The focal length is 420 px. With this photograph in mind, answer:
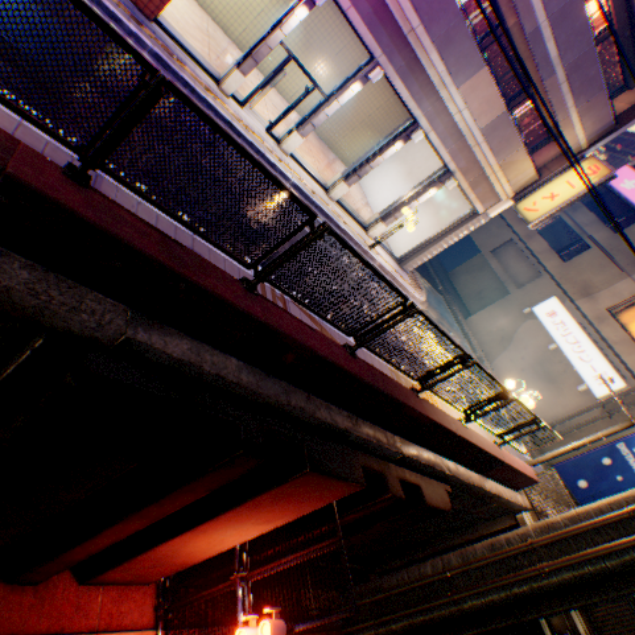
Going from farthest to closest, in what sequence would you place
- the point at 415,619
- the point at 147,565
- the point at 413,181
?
the point at 413,181 > the point at 415,619 > the point at 147,565

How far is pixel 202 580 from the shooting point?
9.48m

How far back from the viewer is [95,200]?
152 inches

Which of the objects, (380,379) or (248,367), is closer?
(248,367)

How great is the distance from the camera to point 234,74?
1235cm

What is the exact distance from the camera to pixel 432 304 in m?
23.5

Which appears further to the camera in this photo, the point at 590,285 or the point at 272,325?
the point at 590,285

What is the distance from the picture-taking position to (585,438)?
13.5 meters

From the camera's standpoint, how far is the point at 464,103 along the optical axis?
568 inches

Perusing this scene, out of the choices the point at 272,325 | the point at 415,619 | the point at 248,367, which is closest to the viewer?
the point at 272,325

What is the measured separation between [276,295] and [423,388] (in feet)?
11.1

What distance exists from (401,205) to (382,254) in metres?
2.31

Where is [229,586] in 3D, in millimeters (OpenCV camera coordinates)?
(-1814, 5392, 8942)

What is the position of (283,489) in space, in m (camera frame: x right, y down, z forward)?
(-0.56, 2.65, 6.83)

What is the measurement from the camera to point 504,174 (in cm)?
1721

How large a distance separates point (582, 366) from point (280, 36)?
71.3 ft

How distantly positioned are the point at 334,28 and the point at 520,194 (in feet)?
36.8

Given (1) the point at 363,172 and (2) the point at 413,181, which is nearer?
(1) the point at 363,172

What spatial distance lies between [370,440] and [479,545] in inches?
299

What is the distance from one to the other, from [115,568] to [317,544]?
3931mm

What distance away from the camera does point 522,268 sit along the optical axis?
2794 centimetres

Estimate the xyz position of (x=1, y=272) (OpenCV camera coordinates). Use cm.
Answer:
(-278, -40, 359)

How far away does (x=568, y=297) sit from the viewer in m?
25.2
